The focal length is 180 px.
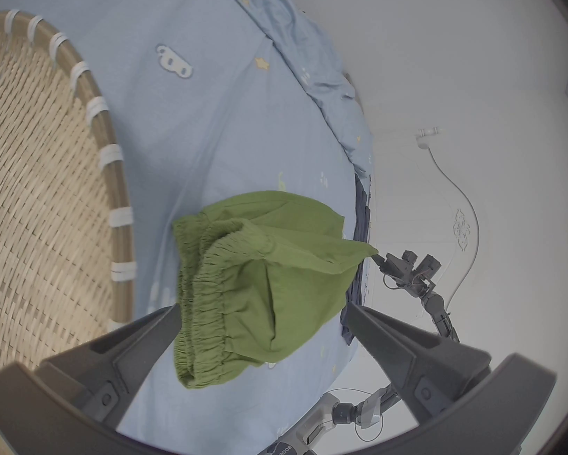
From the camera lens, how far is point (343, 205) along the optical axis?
60.2 cm

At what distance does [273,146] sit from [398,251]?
1002 mm

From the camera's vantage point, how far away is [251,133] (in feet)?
0.780

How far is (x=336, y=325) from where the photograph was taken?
0.549 m

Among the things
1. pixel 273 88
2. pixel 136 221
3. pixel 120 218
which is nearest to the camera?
pixel 120 218

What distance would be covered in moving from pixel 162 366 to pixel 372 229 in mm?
1168

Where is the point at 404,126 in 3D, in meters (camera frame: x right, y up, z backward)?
(0.915, 0.728, -1.096)

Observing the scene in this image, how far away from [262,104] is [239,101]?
0.057 metres

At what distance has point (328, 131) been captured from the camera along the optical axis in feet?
1.713

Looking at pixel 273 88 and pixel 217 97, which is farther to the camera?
pixel 273 88

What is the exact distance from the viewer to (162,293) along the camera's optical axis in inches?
5.34

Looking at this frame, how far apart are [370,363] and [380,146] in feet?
4.597

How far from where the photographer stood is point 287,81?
335 mm

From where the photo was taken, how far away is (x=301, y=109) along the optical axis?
37.7 centimetres

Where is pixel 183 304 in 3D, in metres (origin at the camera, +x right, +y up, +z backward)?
(-0.092, -0.073, -0.147)

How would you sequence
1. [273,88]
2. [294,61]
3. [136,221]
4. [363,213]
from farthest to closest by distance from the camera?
[363,213], [294,61], [273,88], [136,221]

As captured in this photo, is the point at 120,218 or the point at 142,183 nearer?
the point at 120,218

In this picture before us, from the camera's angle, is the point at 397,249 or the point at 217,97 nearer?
the point at 217,97

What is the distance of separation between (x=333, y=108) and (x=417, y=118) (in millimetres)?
1104

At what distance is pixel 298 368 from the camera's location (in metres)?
0.351

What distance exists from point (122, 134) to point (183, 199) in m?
0.082

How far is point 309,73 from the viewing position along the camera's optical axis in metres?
0.375

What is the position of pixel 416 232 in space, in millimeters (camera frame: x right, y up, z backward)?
(767, -37, -924)
